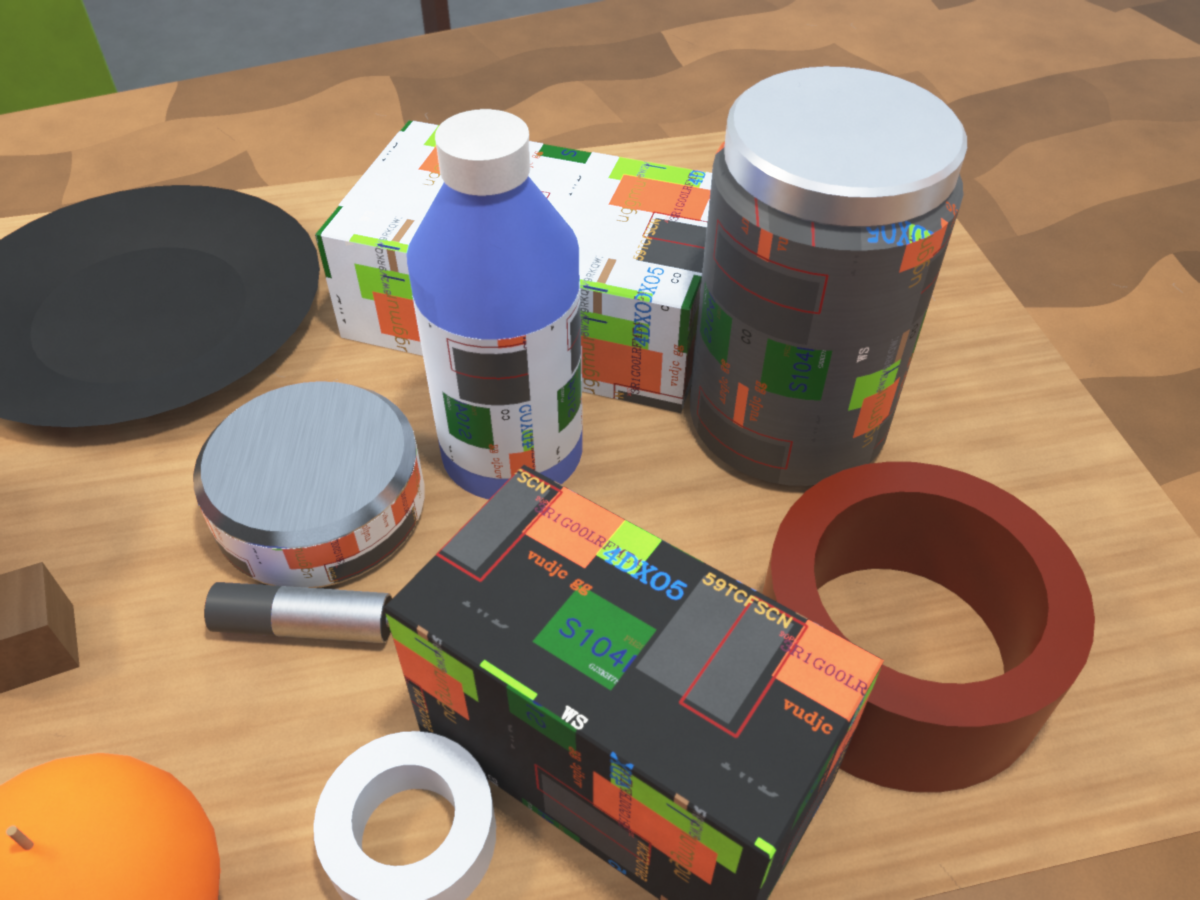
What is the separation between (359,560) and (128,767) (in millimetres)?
117

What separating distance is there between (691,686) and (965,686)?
0.095 metres

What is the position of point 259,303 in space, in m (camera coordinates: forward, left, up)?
(0.490, 0.165, 0.071)

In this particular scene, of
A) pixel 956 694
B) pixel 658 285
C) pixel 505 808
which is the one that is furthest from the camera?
pixel 658 285

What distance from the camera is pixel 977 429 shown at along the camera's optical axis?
0.447 metres

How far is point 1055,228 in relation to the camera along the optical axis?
0.545 metres

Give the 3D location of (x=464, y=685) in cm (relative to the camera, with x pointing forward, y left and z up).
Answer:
(29.4, 3.9, -6.8)

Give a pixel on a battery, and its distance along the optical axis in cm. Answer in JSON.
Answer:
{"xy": [297, 612], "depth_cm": 36.4}

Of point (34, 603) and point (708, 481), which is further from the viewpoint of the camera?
point (708, 481)

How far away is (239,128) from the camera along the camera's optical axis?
2.003 feet

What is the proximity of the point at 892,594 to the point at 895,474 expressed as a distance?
0.171 feet

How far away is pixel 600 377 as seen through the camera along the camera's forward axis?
17.74 inches

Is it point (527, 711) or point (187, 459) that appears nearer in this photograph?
point (527, 711)

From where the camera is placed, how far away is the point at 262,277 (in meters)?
0.503

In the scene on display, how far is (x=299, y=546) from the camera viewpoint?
0.366 metres

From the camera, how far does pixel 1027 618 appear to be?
1.143 ft

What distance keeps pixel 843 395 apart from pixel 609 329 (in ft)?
0.343

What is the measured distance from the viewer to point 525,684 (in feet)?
0.901
